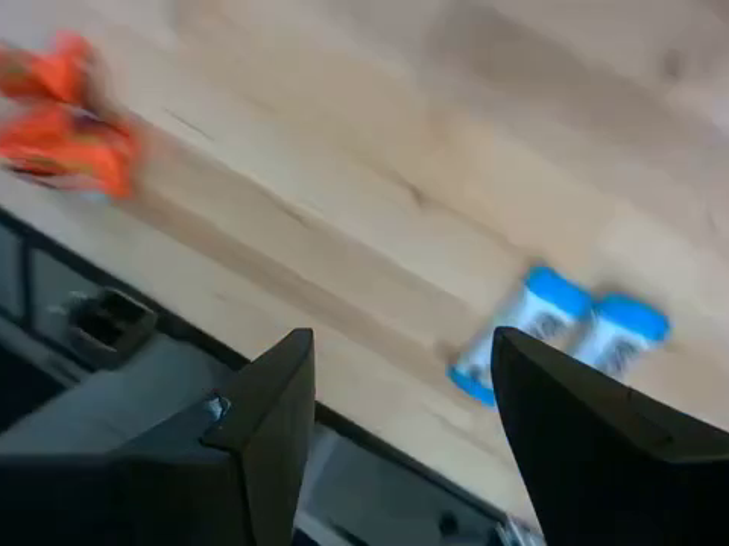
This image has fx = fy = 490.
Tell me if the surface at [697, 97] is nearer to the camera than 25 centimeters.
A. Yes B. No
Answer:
A. Yes
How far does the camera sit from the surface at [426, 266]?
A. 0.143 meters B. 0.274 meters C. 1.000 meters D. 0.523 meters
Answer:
B. 0.274 meters
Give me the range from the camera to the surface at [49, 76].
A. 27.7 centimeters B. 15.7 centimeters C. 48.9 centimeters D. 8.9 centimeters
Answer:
A. 27.7 centimeters
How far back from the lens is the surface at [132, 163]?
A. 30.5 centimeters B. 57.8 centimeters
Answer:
A. 30.5 centimeters
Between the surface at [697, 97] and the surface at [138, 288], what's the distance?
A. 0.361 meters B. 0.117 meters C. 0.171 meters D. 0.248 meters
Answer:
A. 0.361 meters
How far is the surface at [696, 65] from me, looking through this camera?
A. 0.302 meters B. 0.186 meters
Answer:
B. 0.186 meters
